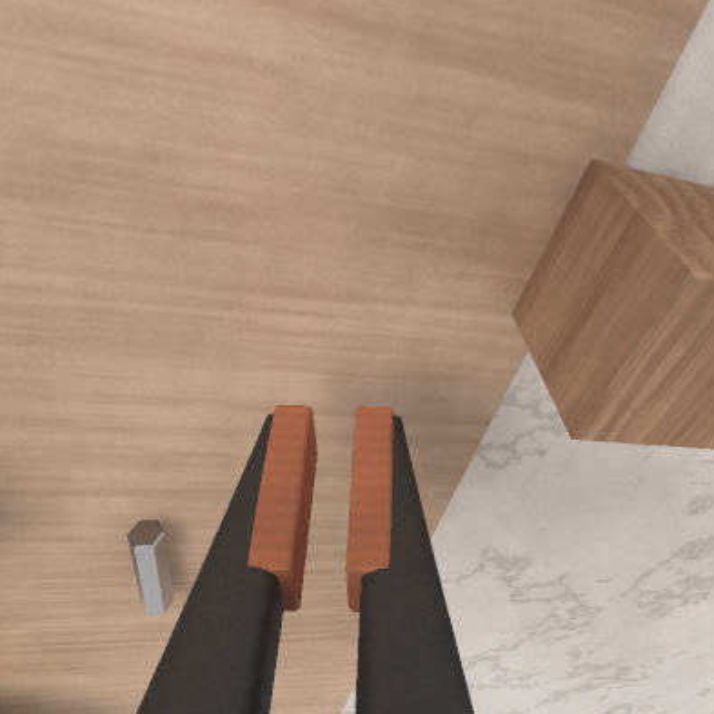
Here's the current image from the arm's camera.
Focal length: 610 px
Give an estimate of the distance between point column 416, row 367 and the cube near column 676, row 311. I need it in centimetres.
6.5 cm
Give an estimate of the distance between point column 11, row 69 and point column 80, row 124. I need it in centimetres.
1.1 cm
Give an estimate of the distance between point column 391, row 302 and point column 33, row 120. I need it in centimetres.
7.1 cm
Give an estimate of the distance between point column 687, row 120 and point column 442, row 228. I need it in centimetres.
5.0 cm
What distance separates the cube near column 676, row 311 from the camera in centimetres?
8.9 cm
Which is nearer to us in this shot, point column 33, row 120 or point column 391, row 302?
point column 33, row 120
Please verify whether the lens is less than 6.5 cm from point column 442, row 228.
no
